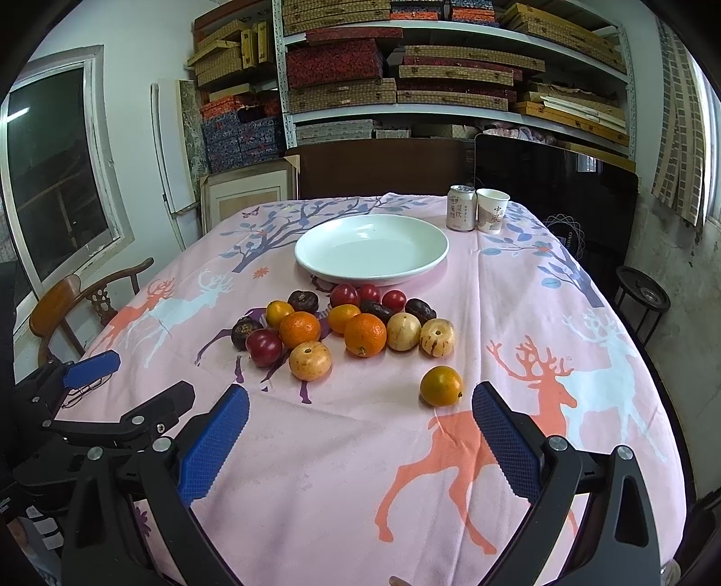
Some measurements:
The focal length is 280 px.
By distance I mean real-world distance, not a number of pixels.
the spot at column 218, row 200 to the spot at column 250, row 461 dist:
1563 mm
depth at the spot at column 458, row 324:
326 mm
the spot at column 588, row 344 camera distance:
262 mm
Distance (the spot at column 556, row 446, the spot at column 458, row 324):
272 mm
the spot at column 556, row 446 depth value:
61 mm
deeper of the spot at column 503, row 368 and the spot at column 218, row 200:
the spot at column 218, row 200
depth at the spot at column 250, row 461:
200 mm
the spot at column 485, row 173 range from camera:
1048 mm
